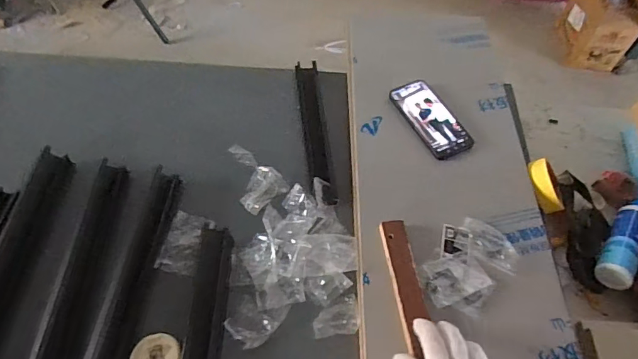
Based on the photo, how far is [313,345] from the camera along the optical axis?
0.62 metres

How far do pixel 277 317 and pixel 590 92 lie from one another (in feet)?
6.18

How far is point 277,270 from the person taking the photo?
2.154 ft

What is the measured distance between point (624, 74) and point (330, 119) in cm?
166.5

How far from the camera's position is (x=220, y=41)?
196.5cm

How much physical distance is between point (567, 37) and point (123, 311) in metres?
2.00

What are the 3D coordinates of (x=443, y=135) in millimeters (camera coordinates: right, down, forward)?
(208, -75, 769)

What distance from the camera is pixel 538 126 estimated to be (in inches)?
36.04

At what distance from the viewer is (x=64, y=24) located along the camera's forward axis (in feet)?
6.74

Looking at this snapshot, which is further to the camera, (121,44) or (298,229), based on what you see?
(121,44)

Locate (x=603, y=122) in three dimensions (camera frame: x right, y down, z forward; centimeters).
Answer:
(57.5, -11.5, 93.1)

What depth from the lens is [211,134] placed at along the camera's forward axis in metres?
0.83

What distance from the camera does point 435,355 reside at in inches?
20.62

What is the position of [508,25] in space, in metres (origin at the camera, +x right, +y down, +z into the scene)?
(0.863, -0.703, 2.094)

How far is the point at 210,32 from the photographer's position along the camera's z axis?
1969 mm

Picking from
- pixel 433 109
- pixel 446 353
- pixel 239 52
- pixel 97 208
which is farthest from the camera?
pixel 239 52

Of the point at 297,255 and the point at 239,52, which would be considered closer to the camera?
the point at 297,255

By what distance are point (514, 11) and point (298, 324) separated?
77.87 inches

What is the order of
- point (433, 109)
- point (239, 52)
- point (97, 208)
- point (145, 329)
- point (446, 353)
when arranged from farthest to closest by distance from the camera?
point (239, 52)
point (433, 109)
point (97, 208)
point (145, 329)
point (446, 353)

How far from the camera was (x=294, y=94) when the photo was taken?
0.85m

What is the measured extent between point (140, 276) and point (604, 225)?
0.76 metres

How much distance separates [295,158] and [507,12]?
173.3 centimetres

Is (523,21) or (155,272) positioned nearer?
(155,272)
